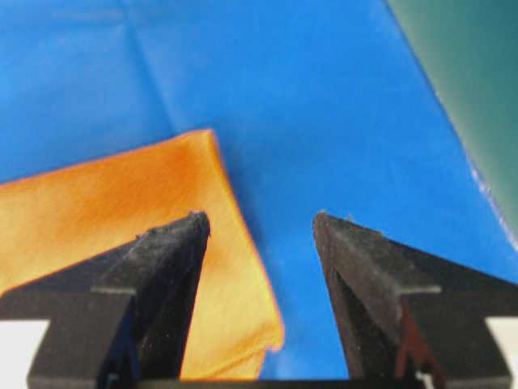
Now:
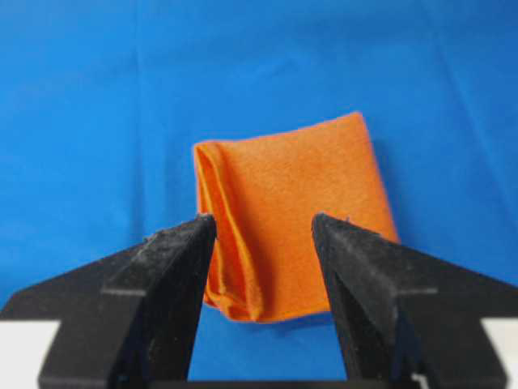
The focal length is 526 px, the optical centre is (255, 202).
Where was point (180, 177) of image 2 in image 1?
out of view
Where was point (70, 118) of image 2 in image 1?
out of view
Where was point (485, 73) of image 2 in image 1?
[199, 63]
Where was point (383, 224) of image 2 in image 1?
hidden
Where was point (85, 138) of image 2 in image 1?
out of view
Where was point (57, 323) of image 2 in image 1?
on the gripper
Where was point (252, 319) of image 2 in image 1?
out of view
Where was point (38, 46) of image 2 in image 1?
out of view
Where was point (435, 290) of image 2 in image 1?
on the gripper
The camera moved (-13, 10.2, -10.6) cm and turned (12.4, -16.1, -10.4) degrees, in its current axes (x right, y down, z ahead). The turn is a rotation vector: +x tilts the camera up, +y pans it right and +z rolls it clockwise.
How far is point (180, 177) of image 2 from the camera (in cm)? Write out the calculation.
Same point in image 1: out of view, so can't triangulate
Depth ≈ 42.9 cm
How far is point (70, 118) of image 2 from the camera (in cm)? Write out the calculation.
Same point in image 1: out of view, so can't triangulate
Depth ≈ 47.4 cm
